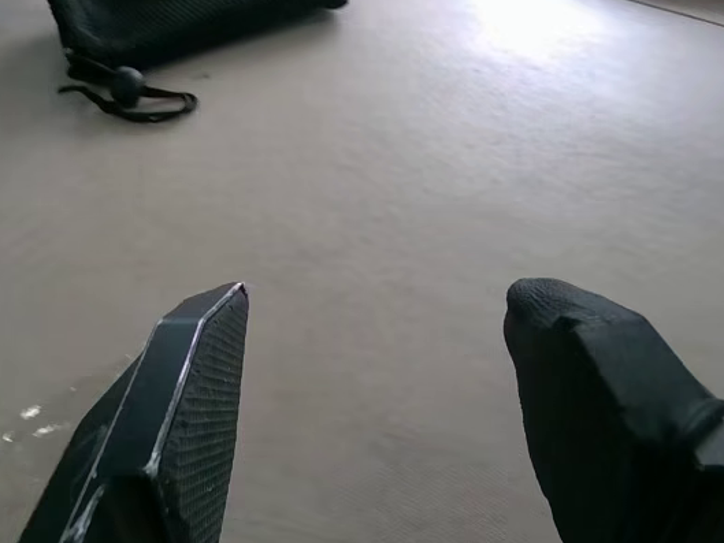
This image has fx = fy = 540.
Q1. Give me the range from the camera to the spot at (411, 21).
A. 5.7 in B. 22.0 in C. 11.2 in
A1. C

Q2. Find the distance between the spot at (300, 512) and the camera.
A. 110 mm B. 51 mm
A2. A

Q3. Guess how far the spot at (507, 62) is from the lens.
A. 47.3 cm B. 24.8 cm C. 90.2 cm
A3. B

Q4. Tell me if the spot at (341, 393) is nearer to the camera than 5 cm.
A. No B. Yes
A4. A

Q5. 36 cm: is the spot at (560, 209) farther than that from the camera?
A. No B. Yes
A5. A

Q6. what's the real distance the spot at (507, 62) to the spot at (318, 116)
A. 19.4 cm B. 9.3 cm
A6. B

